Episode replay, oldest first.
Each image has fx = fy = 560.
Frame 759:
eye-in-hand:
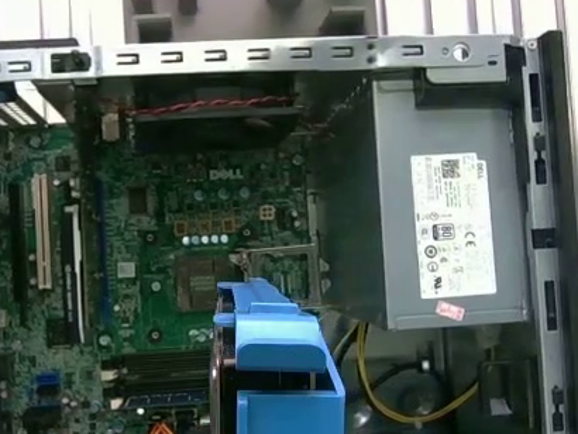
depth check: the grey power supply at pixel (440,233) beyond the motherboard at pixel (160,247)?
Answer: nope
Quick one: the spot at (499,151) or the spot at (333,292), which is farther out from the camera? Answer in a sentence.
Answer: The spot at (333,292) is farther.
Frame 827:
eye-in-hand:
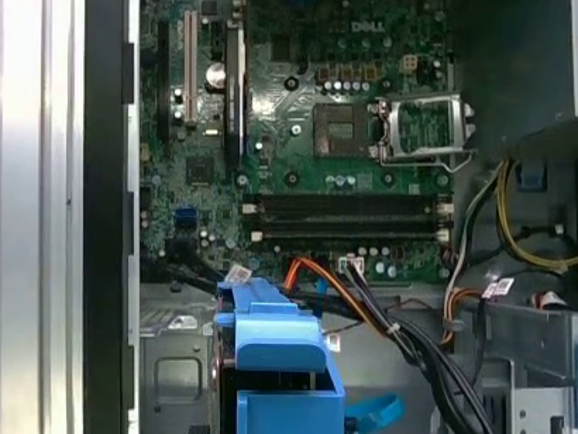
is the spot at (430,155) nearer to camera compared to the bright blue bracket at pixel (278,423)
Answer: nope
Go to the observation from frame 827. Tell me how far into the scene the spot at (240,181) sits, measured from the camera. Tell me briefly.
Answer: Estimated at 0.431m.
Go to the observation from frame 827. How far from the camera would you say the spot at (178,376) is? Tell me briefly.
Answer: Looks like 0.430m.
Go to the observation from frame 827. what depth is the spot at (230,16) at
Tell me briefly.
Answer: About 0.441m.
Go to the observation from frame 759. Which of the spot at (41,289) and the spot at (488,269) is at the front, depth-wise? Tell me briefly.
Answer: The spot at (488,269).
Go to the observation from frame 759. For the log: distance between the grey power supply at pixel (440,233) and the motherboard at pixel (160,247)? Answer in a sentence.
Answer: I'd say 0.212m.
